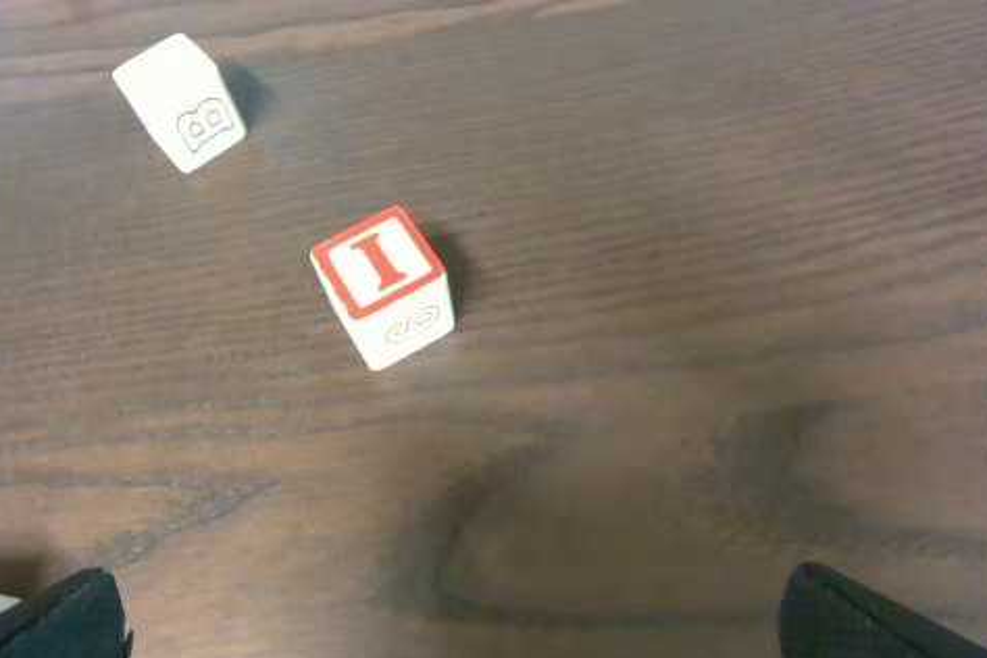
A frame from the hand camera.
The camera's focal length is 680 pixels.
What's the spacing between the jaw tips and the block @ (375, 263), in cm? No need to be exact. 12
